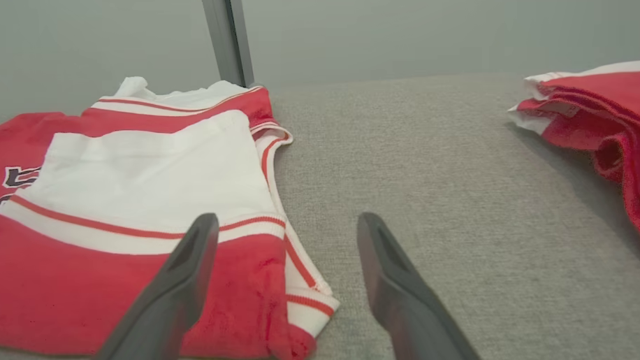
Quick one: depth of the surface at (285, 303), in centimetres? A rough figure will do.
12 cm.
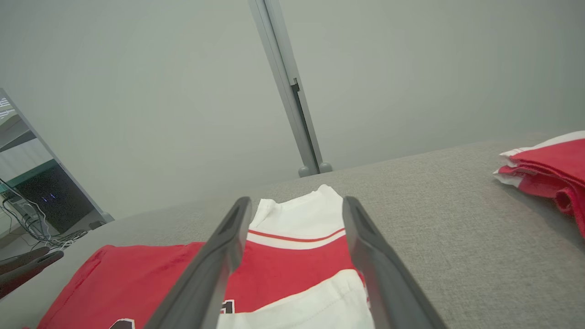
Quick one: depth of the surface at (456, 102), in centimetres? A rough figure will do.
57 cm.
